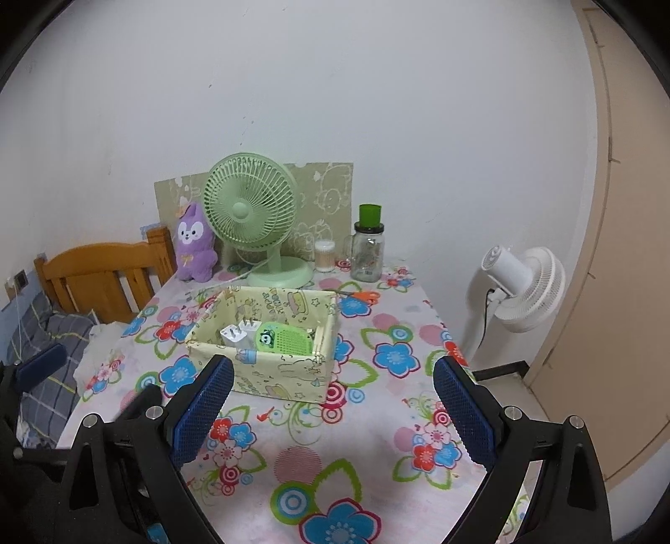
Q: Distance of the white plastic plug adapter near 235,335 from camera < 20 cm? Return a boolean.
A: false
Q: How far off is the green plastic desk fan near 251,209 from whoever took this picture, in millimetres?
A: 462 mm
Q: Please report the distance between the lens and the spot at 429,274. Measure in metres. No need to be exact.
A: 0.81 m
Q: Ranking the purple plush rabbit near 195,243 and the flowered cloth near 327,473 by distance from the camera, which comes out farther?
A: the purple plush rabbit
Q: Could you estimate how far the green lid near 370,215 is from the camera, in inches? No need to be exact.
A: 22 in
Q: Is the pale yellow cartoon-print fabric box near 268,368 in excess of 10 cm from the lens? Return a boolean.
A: true
